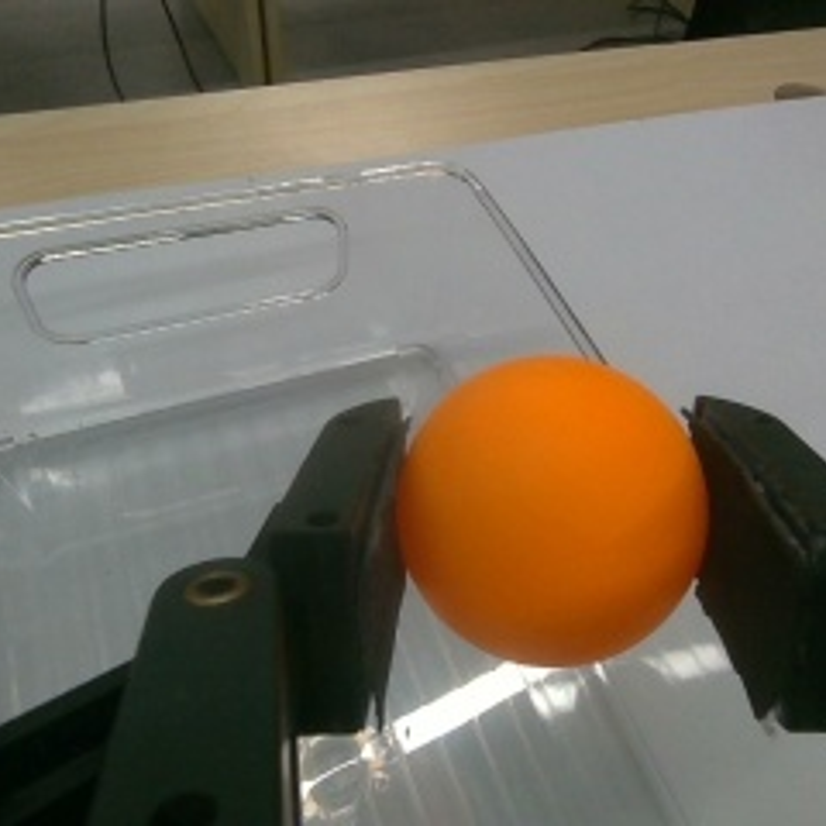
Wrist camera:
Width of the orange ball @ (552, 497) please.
1.4 inches
